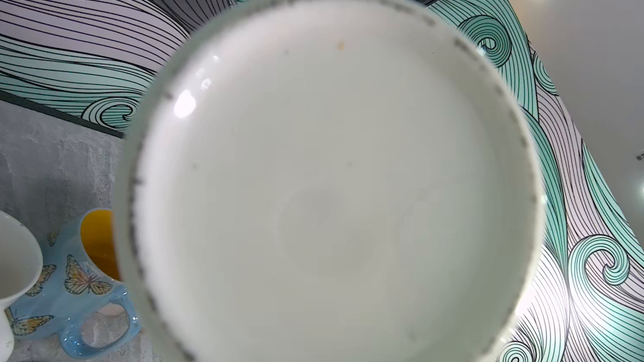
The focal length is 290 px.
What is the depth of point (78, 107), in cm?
51.1
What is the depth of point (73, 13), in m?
0.39
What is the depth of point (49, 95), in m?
0.46
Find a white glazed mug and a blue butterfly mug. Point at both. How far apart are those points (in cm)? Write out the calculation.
White glazed mug: at (10, 258), depth ≈ 24.9 cm
Blue butterfly mug: at (79, 285), depth ≈ 26.7 cm
Gap across the image ≈ 5.1 cm
Depth gap = 26.7 - 24.9 = 1.8 cm
Straight-line distance = sqrt(gap across the image^2 + depth gap^2) = sqrt(5.1^2 + 1.8^2) = 5.4 cm
